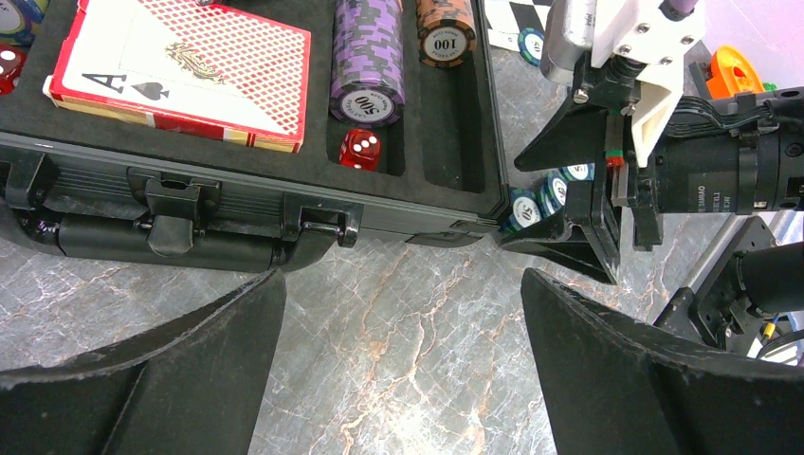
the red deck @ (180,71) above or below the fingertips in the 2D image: Above
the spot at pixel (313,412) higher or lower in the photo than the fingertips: Lower
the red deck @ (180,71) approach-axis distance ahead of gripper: 7.6cm
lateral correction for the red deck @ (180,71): Left
